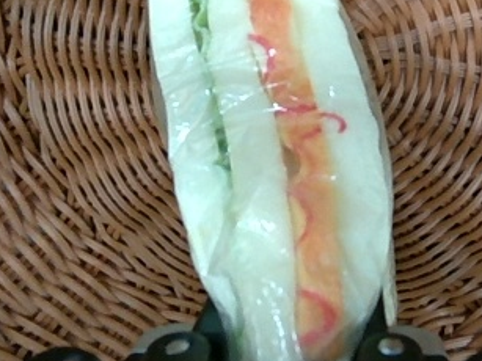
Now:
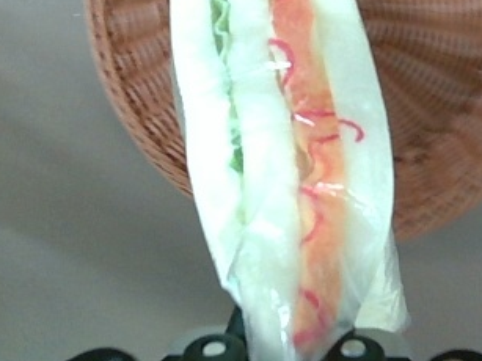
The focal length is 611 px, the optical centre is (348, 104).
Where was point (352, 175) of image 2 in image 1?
moved
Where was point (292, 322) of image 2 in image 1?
moved
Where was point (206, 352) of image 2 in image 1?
on the gripper
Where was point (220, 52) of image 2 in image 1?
moved
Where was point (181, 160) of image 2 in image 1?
out of view
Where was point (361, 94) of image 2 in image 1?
moved
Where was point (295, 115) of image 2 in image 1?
moved
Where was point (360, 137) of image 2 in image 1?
moved
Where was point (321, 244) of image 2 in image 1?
moved
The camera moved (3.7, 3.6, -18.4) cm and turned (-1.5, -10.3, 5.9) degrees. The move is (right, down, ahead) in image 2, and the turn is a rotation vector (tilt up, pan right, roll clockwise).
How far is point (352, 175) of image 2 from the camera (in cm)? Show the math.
Match in image 1: it moved, so can't triangulate
Estimated depth ≈ 13.7 cm
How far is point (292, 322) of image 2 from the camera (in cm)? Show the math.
Match in image 1: it moved, so can't triangulate
Estimated depth ≈ 12.3 cm
